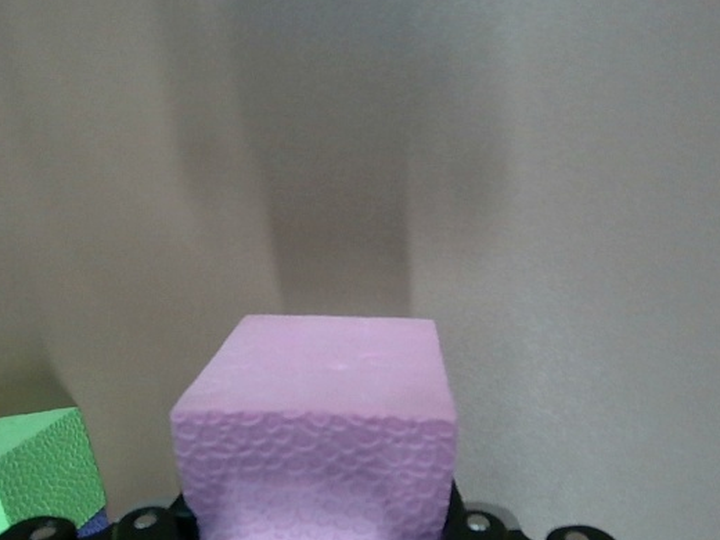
which is nearer, the surface at (697, 74) or the pale pink-lilac block at (319, 434)
Tell me briefly.
Answer: It's the pale pink-lilac block at (319, 434).
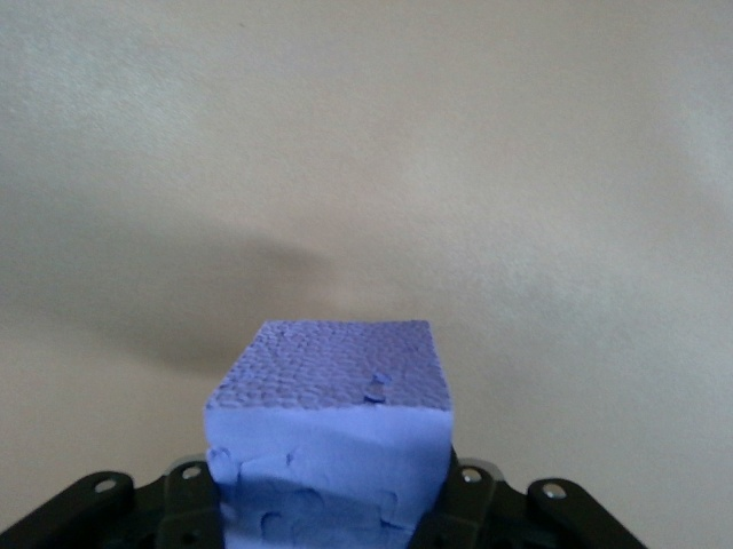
which is nearer, the surface at (443, 499) or the surface at (627, 413)
Tell me briefly.
Answer: It's the surface at (443, 499).
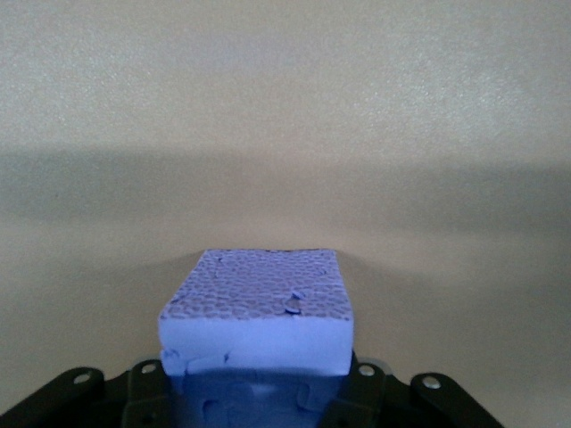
which is nearer, the purple block at (258, 312) or the surface at (21, 279)
Tell me briefly.
Answer: It's the purple block at (258, 312).
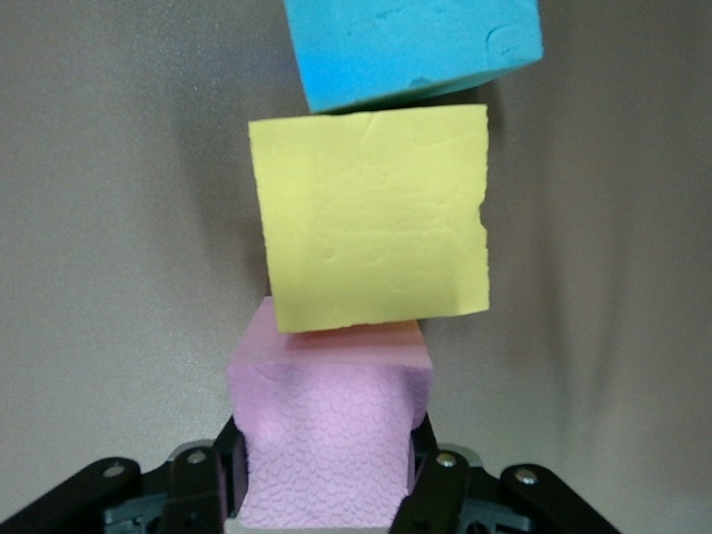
which is nearer, the cyan block at (412, 46) or the surface at (17, 200)
Tell me briefly.
Answer: It's the cyan block at (412, 46).
